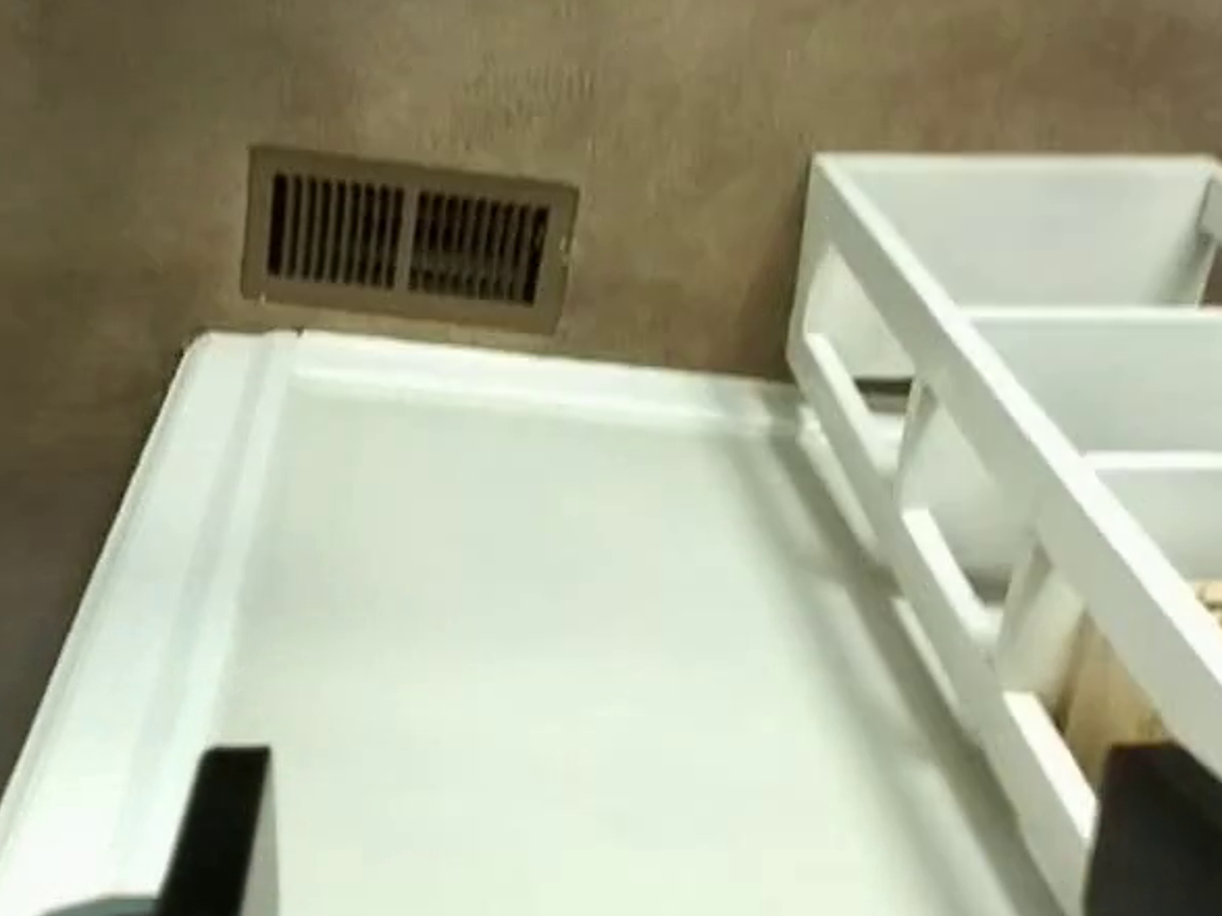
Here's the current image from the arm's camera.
At its longest, the slotted vent at (382, 238) measures roughly 0.9 feet.
In reality, the slotted vent at (382, 238) is 0.4 feet wide.
